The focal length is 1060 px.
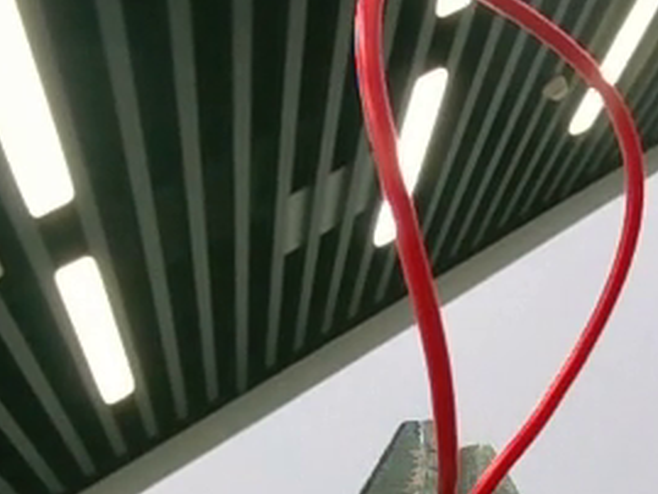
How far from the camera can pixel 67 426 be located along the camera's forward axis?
344.2 cm

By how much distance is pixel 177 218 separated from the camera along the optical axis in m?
2.88

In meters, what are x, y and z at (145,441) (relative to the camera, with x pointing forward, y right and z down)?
(3.967, -0.665, 0.724)

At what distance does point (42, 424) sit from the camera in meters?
3.38

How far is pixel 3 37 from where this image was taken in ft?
6.36

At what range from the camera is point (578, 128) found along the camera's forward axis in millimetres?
3982

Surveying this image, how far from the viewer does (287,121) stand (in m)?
2.81

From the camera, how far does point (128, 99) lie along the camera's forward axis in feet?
7.58

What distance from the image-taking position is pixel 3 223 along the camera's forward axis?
97.13 inches

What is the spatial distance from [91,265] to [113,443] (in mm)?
1226

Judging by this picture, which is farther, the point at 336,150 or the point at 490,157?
the point at 490,157

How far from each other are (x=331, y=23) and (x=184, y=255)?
2.740 feet

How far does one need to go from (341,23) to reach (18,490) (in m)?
2.02

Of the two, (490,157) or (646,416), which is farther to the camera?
(490,157)

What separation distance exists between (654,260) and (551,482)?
20.8 centimetres

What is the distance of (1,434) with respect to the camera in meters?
3.27

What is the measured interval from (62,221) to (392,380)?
187.4cm

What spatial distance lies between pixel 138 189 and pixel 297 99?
1.495 feet

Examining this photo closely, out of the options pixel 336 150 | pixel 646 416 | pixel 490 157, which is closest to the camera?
pixel 646 416

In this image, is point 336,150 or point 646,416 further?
point 336,150

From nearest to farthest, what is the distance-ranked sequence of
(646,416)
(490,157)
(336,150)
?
(646,416) → (336,150) → (490,157)

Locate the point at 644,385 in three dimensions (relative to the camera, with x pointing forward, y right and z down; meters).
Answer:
(0.791, 0.245, 0.107)

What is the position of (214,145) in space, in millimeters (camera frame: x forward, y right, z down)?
(2701, -274, -246)
